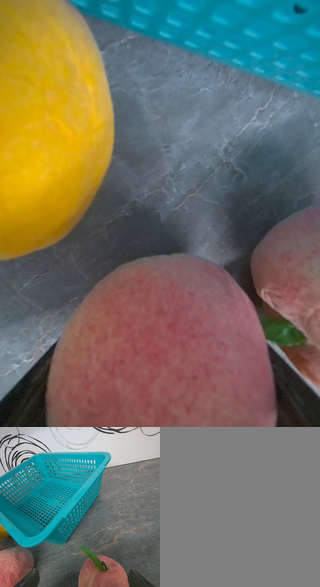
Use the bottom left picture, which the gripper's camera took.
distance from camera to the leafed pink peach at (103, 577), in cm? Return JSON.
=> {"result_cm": 11.5}
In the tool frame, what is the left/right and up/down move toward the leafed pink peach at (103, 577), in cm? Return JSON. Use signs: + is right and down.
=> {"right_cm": 2.4, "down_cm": 3.3}
